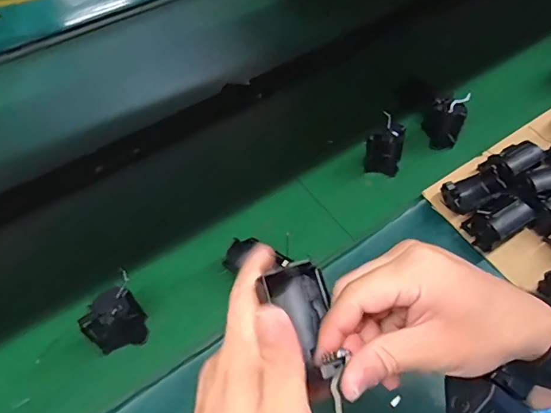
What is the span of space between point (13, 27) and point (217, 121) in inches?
20.77

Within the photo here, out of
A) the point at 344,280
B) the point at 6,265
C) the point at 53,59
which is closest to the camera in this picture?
the point at 344,280

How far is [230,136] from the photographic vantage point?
735 millimetres

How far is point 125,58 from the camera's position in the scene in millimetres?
1042

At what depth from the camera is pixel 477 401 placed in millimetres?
277

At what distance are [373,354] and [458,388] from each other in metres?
0.070

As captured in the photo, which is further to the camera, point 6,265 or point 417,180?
point 6,265

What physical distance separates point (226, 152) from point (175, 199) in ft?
0.356

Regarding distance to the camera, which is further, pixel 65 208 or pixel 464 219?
pixel 65 208

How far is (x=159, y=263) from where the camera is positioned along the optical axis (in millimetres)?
586

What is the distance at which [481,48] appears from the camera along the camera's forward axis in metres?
1.167

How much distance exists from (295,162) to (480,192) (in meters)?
0.287

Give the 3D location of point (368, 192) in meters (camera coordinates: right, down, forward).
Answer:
(0.125, -0.019, 0.610)

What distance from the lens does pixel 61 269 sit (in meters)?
0.727

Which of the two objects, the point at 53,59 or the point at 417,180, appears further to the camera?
the point at 53,59

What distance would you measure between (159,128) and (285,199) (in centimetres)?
23.9

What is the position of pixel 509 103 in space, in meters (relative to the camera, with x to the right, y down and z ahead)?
(0.388, -0.170, 0.737)

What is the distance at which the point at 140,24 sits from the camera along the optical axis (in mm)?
1016

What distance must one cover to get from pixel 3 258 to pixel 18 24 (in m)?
0.518

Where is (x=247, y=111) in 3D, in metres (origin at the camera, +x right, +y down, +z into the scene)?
(-0.043, -0.150, 0.731)

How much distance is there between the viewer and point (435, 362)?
10.24 inches

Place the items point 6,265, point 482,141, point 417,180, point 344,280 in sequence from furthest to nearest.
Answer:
point 482,141, point 6,265, point 417,180, point 344,280

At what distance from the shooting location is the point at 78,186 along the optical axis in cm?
72.0
